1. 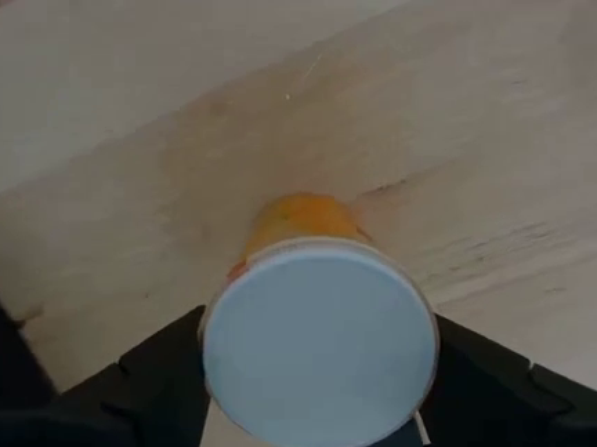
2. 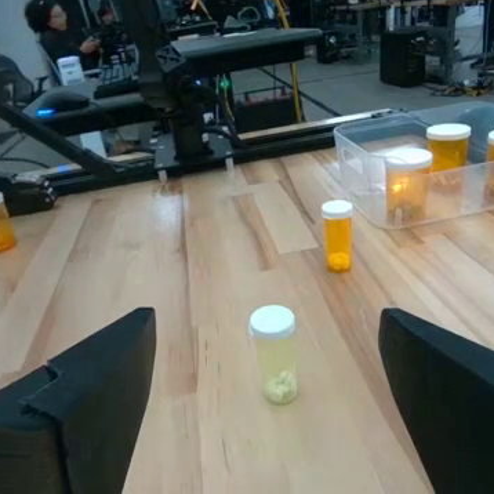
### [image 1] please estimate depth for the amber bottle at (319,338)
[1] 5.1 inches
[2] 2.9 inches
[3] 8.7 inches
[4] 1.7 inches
[2]

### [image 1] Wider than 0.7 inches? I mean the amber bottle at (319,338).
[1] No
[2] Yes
[2]

